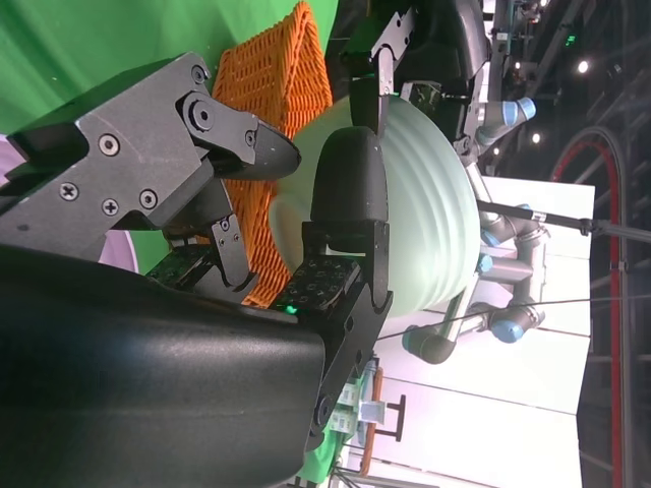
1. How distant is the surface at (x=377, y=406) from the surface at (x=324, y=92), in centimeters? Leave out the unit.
71
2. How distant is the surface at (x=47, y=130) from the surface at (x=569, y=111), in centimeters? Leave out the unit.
608
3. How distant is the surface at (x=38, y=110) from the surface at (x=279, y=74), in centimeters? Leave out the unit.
18
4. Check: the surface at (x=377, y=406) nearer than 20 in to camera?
Nope.
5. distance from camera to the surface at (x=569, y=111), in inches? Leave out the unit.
198
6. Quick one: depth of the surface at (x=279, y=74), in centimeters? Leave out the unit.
34
